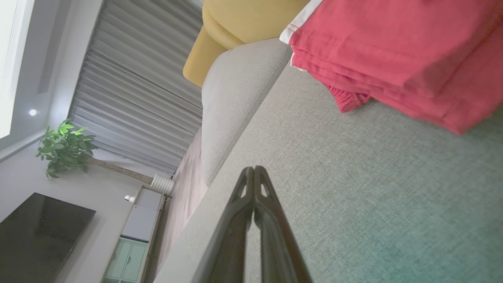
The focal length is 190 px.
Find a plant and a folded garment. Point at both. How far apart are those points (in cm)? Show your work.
Plant: at (65, 147), depth ≈ 265.4 cm
Folded garment: at (397, 51), depth ≈ 10.4 cm
Difference in the image plane ≈ 272.0 cm
Depth difference = 265.4 − 10.4 = 255.0 cm
Total distance = √(difference in the image plane² + depth difference²) = √(272.0² + 255.0²) = 372.8 cm
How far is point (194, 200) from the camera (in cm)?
193.0
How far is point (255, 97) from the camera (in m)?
0.554
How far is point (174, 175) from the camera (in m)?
3.868
